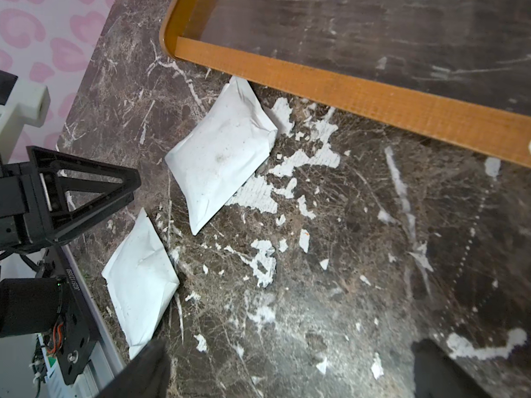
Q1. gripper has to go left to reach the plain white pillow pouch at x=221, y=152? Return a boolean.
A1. true

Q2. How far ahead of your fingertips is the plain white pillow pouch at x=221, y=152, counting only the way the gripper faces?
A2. 18.0 cm

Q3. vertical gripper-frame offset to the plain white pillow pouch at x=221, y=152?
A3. 0.3 cm up

